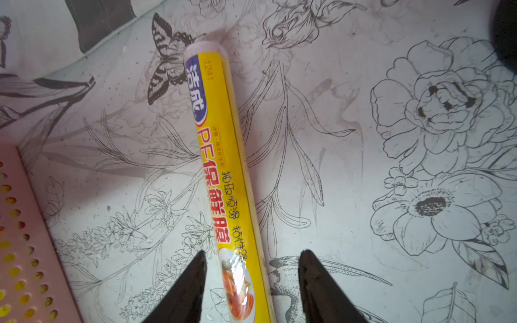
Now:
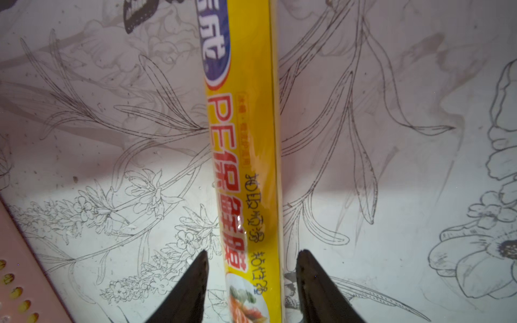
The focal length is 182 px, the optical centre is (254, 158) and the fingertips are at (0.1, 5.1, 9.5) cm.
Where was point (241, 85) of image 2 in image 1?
[214, 121]
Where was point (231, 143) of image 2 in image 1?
[211, 154]
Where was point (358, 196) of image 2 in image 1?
[308, 186]
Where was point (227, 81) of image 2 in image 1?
[206, 120]
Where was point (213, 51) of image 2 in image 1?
[198, 106]
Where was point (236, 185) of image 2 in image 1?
[217, 180]
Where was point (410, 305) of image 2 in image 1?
[371, 272]
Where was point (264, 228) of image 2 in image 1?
[238, 207]
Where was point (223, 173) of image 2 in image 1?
[209, 175]
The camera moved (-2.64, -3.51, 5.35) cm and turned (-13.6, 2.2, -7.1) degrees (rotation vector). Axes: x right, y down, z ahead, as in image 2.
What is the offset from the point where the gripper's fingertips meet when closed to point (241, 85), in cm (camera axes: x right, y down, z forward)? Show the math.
Match in image 1: (214, 121)
Lens distortion: small
Without the rotation = (214, 121) rotated by (13.6, -2.2, 7.1) degrees = (211, 66)
Shift in x = 211 - 241 = -30 px
Pixels from centre = 211 - 254 = -43 px
Depth = (focal length * move right - pixels from centre * move ahead) / shift = (182 * (-2.64) - (-43) * 5.35) / (-30) = (-480.48 - (-230.05)) / (-30) = -250.43 / (-30) = 8.3 cm
Right of the camera ~ -0.6 cm
Down from the camera ~ -3.1 cm
From the fingertips = (right, down, depth) - fingertips = (-0.6, -3.1, 8.3) - (0.1, 5.1, 9.5) = (-0.7, -8.2, -1.2) cm
Is that point where the fingertips would close? no
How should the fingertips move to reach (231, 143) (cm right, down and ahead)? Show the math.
Match in image 1: (211, 154)
Lens distortion: small
Without the rotation = (211, 154) rotated by (13.6, -2.2, 7.1) degrees = (205, 103)
Shift in y = 103 - 143 = -40 px
Pixels from centre = 103 - 158 = -55 px
Depth = (focal length * move down - pixels from centre * move ahead) / shift = (182 * (-3.51) - (-55) * 5.35) / (-40) = (-638.82 - (-294.25)) / (-40) = -344.57 / (-40) = 8.6 cm
Right of the camera = (x - centre x) * depth / focal length = (231 - 254) * 8.6 / 182 = -1.1 cm
Down from the camera = (y - centre y) * depth / focal length = (143 - 158) * 8.6 / 182 = -0.7 cm
From the fingertips = (right, down, depth) - fingertips = (-1.1, -0.7, 8.6) - (0.1, 5.1, 9.5) = (-1.2, -5.8, -0.9) cm
Is that point where the fingertips would close? no
